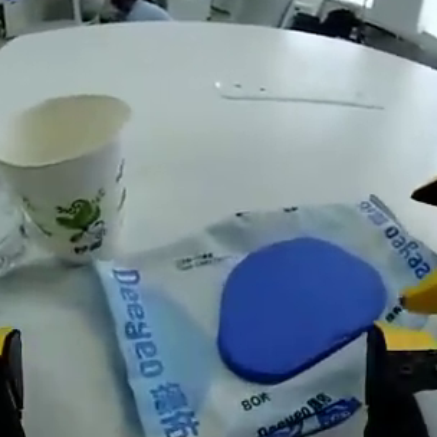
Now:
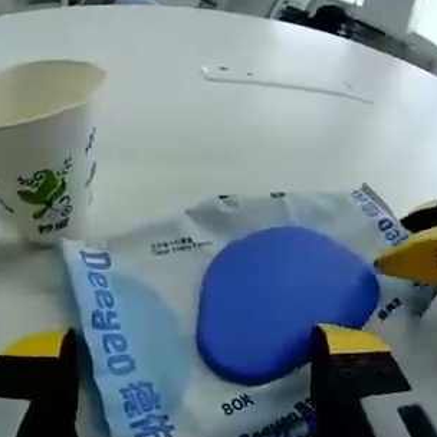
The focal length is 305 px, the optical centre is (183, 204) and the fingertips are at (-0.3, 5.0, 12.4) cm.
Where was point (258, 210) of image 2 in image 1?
[272, 225]
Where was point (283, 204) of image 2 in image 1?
[295, 218]
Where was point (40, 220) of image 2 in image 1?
[77, 243]
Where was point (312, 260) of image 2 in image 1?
[322, 269]
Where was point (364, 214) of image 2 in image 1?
[371, 224]
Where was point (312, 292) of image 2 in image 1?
[324, 298]
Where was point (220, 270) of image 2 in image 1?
[238, 281]
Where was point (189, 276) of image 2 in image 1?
[210, 288]
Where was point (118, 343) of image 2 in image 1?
[149, 350]
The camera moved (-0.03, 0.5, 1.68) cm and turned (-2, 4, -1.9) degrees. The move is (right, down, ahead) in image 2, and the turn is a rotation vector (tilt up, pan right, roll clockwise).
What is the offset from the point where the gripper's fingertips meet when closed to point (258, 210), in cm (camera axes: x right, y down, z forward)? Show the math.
Same point in image 1: (272, 225)
Lens distortion: small
Without the rotation = (272, 225) rotated by (2, -4, 1.9) degrees = (249, 217)
Shift in x = 249 - 258 = -9 px, too small to triangulate
Depth by eye ≈ 17.5 cm
Right of the camera = (x - centre x) · depth / focal length = (258 - 183) · 17.5 / 305 = 4.3 cm
Down from the camera = (y - centre y) · depth / focal length = (210 - 204) · 17.5 / 305 = 0.3 cm
From the fingertips = (right, down, depth) - fingertips = (4.3, 0.3, 17.5) - (-0.3, 5.0, 12.4) = (4.6, -4.7, 5.1) cm
Would closing now pinch that exact spot? no
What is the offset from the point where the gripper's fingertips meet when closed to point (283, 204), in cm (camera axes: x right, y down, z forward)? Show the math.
Same point in image 1: (295, 218)
Lens distortion: too large to triangulate
Depth by eye ≈ 18.2 cm
Right of the camera ≈ 6.2 cm
Down from the camera ≈ 0.1 cm
From the fingertips = (right, down, depth) - fingertips = (6.2, 0.1, 18.2) - (-0.3, 5.0, 12.4) = (6.5, -4.9, 5.8) cm
Would closing now pinch that exact spot? no
